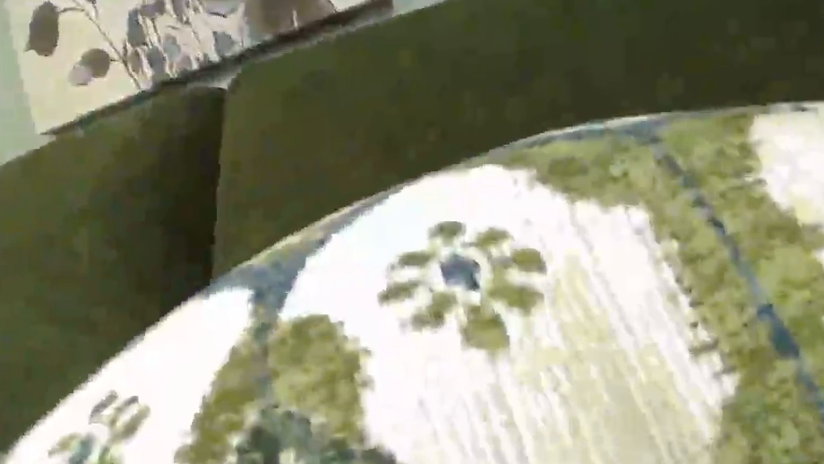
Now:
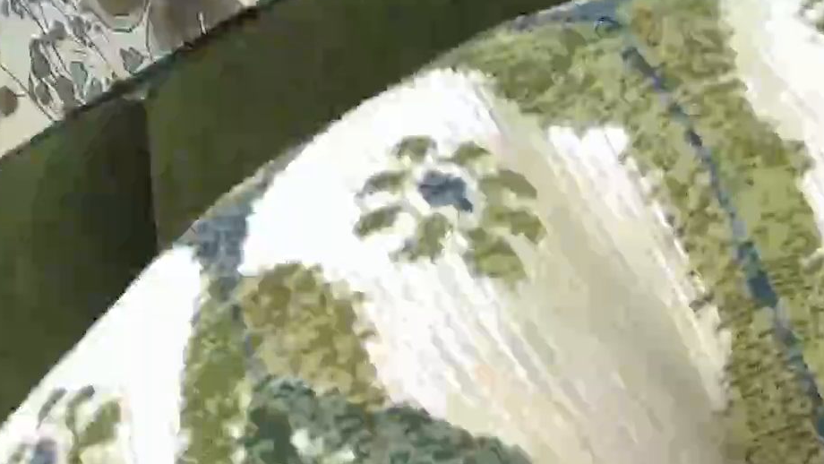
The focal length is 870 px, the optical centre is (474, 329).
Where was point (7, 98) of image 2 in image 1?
[100, 60]
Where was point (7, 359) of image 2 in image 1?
[54, 317]
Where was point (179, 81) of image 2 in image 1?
[262, 76]
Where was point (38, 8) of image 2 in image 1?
out of view
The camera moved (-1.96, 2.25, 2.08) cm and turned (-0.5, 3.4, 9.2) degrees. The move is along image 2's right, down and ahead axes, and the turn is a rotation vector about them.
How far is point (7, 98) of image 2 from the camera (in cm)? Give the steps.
Match in image 1: (100, 60)
Lens distortion: too large to triangulate
Depth ≈ 135.0 cm
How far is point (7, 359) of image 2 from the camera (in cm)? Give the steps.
Match in image 1: (54, 317)
Lens distortion: too large to triangulate
Depth ≈ 90.9 cm
